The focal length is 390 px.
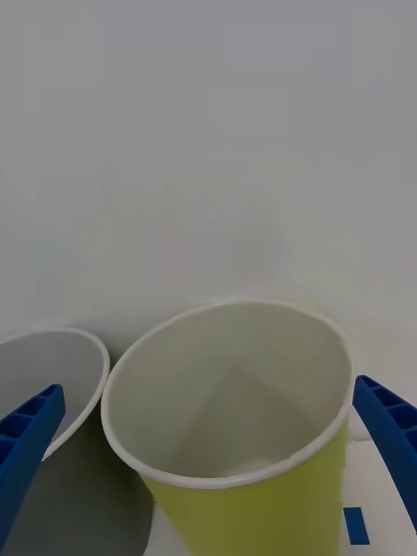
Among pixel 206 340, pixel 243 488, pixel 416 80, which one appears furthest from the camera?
pixel 206 340

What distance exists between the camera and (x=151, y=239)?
0.383 meters

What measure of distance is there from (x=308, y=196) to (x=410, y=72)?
12.2 centimetres

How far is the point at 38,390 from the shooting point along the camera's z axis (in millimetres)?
455

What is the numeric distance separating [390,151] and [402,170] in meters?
0.021

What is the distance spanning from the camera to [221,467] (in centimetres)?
48.4

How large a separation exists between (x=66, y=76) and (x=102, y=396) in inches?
10.47

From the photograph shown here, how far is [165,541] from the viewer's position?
432 millimetres

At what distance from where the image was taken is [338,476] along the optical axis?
0.995 feet

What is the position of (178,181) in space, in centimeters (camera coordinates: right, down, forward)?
(-2.7, -8.8, 35.6)

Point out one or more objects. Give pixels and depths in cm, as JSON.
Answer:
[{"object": "light green bin", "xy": [261, 537], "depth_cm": 28.1}, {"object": "gray bin", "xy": [63, 527], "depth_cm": 32.1}]

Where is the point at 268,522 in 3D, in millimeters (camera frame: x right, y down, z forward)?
(42, 169, 268)

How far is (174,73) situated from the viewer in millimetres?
316

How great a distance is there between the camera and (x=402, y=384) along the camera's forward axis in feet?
1.502

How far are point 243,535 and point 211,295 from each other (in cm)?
21.3

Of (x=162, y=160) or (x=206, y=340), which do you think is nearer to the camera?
(x=162, y=160)

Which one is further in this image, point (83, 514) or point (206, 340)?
point (206, 340)

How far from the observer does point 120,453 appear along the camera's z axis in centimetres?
26.5
